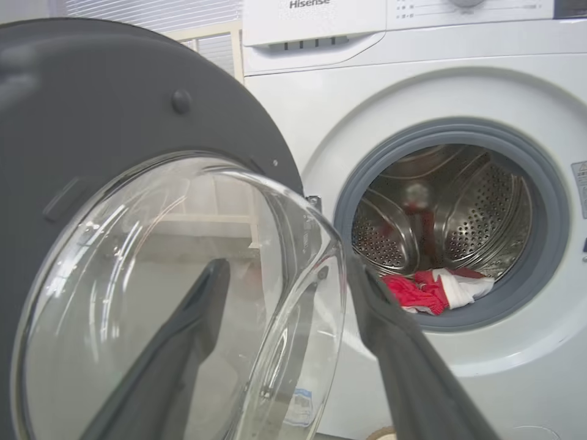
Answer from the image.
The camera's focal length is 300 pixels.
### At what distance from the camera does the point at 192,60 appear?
22.9 cm

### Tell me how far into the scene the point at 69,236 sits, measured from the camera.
15.9 cm

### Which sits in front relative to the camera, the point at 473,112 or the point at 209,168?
the point at 209,168

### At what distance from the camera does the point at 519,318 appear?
44.4 cm

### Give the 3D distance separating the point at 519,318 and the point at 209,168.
50.5 cm

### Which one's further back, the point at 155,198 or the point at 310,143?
the point at 310,143

